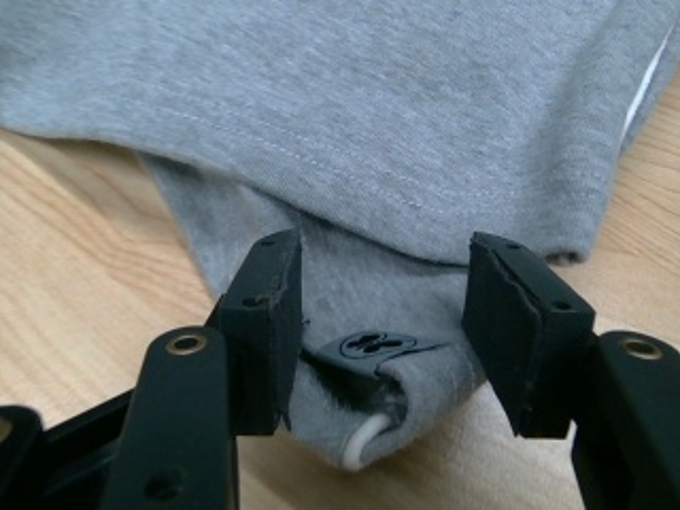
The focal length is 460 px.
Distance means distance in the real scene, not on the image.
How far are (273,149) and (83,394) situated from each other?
0.072m

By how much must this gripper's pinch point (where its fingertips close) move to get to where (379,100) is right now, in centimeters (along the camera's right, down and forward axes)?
(0.0, -4.9, 1.4)

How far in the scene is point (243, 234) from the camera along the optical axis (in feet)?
0.338

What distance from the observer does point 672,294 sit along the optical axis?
0.410 feet

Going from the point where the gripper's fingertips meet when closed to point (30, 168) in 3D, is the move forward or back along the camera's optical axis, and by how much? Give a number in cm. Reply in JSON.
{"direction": "forward", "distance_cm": 2.3}

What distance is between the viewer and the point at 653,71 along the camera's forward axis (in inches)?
4.94

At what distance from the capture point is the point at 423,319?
9.7cm

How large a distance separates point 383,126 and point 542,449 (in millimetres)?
89

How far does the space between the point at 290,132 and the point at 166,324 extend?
0.057 meters

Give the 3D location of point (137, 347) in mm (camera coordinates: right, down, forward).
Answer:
(-49, 22, 112)

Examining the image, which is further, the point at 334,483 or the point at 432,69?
the point at 432,69

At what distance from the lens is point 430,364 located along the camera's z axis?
0.080m

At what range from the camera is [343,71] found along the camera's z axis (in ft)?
0.418

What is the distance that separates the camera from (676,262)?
0.130m

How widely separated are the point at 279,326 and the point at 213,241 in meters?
0.047

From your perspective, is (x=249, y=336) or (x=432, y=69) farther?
(x=432, y=69)

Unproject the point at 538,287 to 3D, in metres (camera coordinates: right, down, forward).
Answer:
(0.031, 0.005, 0.072)

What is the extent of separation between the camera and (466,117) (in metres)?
0.127

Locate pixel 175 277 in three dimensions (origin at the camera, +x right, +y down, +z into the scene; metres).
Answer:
(-0.043, 0.006, 0.121)

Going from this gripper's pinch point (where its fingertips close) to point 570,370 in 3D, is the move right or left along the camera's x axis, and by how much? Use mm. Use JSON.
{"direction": "right", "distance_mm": 24}

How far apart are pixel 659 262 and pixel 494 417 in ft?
0.228

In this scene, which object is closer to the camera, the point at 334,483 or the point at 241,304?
the point at 241,304

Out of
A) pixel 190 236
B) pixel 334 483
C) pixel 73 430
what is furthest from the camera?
pixel 190 236

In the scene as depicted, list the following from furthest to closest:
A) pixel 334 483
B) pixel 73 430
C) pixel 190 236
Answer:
pixel 190 236
pixel 334 483
pixel 73 430

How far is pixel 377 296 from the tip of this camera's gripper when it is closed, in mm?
13

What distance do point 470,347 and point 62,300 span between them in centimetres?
9.9

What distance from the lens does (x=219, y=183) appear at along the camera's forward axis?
106 mm
